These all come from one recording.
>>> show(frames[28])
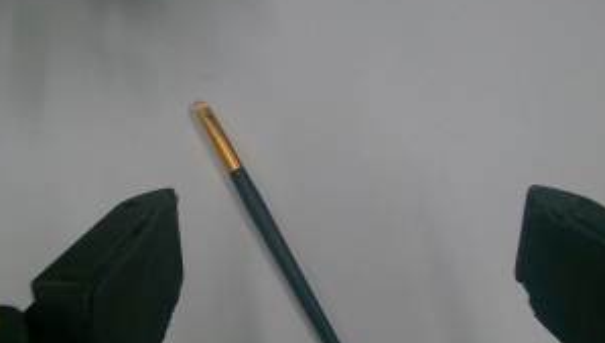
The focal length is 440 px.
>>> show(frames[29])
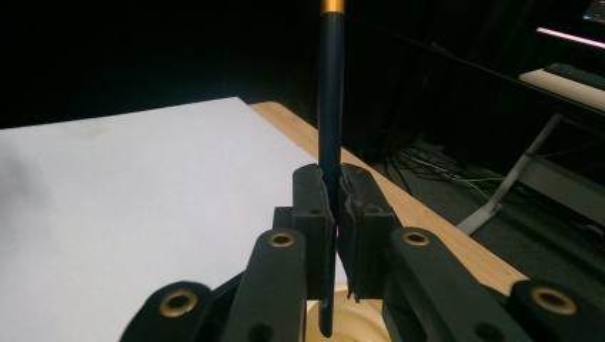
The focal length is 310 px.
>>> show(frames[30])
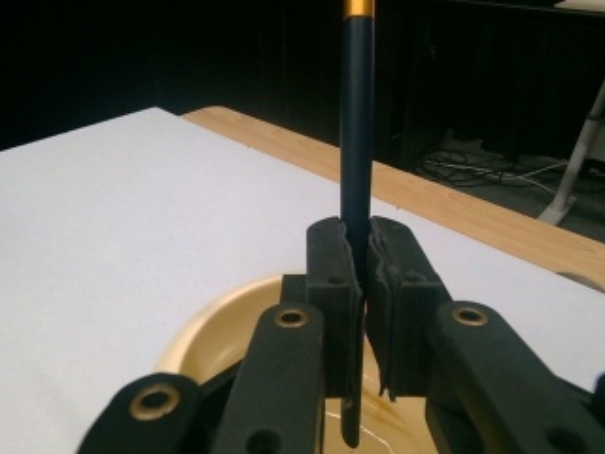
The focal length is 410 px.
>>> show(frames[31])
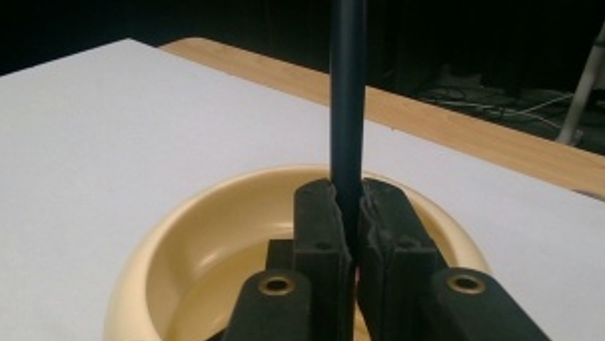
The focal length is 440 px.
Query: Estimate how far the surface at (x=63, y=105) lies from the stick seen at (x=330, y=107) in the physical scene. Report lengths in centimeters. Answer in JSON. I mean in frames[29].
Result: {"answer_cm": 104.3}
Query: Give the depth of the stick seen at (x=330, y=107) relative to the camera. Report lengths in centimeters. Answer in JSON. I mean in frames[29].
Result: {"answer_cm": 10.4}
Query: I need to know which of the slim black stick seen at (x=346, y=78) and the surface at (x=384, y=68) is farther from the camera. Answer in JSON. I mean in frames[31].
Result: {"answer": "surface at (x=384, y=68)"}
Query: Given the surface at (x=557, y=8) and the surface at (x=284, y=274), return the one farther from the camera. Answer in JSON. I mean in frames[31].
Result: {"answer": "surface at (x=557, y=8)"}
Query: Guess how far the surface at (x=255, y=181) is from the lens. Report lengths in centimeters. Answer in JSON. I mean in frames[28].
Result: {"answer_cm": 20.3}
